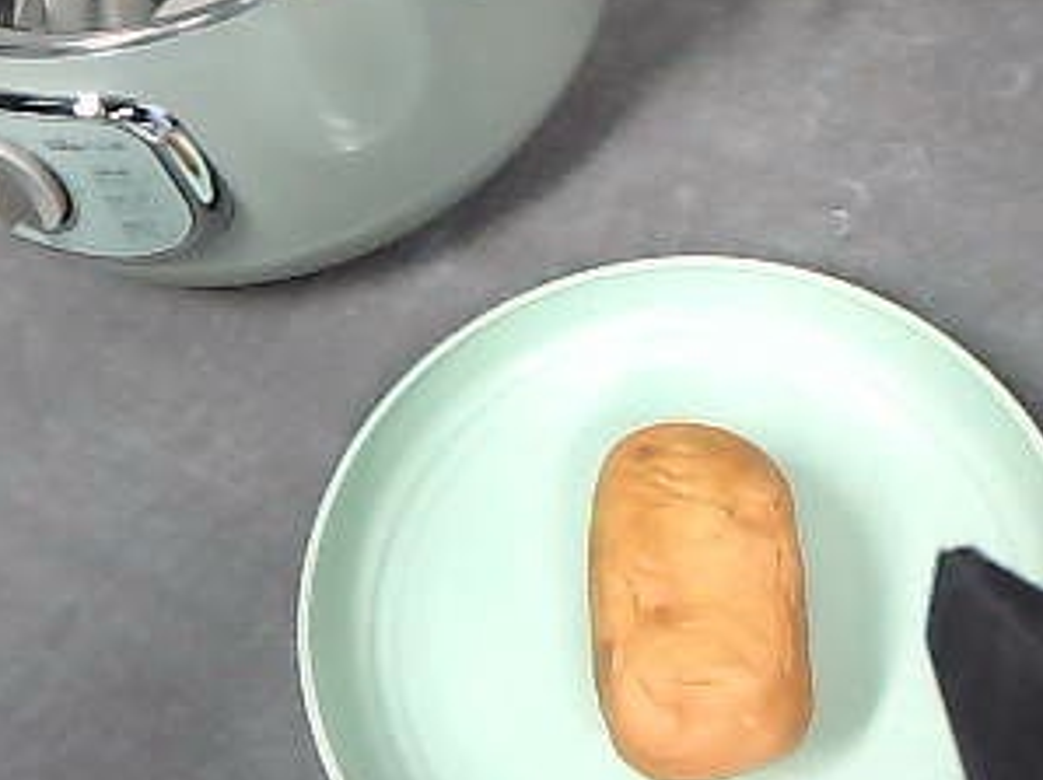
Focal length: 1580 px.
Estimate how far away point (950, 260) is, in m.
0.463
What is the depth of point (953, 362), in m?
0.420
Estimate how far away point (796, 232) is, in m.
0.484
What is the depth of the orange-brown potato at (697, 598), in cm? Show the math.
True size: about 8.6 cm
Endpoints: (685, 426), (710, 778)
Size in the image = sqrt((710 - 685)^2 + (778 - 426)^2) = 353 px
Depth = focal length * true size / size in the image = 1580 * 8.6 / 353 = 38.5 cm
